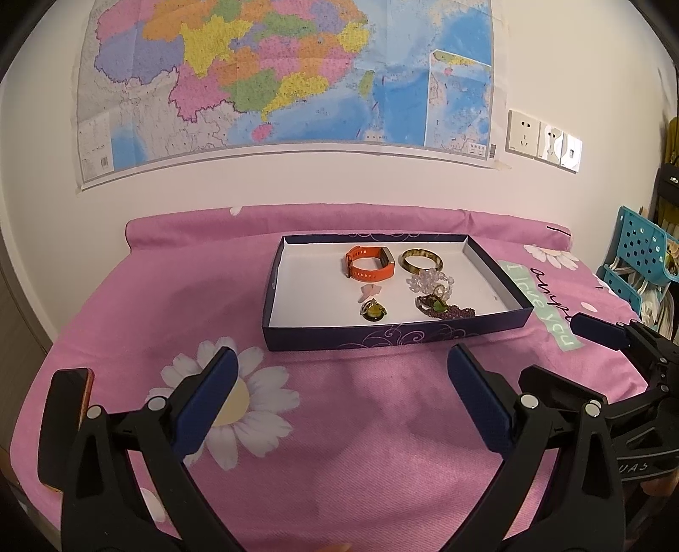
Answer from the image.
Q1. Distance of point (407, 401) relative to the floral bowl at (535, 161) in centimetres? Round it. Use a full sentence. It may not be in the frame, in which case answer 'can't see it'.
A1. can't see it

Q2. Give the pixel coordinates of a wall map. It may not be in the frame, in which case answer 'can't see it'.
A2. (276, 76)

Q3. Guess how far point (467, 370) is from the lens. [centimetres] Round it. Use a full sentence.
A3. From where the picture was taken, point (467, 370) is about 9 cm away.

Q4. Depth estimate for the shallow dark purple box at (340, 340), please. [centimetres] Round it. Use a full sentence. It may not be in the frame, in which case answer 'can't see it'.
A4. Measured from the camera, the shallow dark purple box at (340, 340) is 23 cm away.

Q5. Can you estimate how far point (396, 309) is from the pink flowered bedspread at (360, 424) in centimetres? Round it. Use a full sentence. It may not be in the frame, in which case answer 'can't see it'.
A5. Taking depth into account, the pink flowered bedspread at (360, 424) and point (396, 309) are 14 cm apart.

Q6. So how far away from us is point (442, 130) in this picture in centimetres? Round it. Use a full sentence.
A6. Relative to the camera, point (442, 130) sits at a depth of 39 cm.

